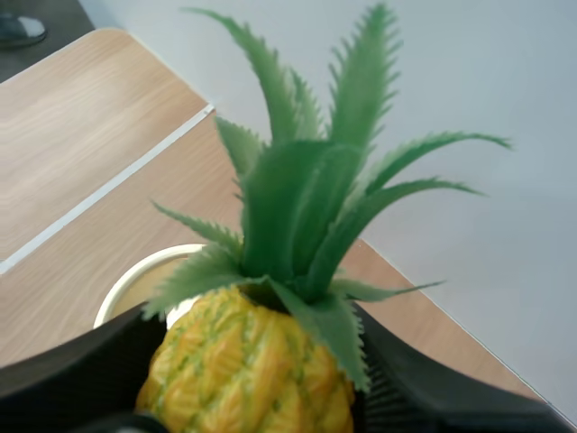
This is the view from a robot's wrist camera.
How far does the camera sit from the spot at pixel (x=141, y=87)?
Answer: 18.6 inches
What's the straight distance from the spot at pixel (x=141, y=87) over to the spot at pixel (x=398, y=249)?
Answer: 15.6 inches
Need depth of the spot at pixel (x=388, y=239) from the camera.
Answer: 15.4 inches
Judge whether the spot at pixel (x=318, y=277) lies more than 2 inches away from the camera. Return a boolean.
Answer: true
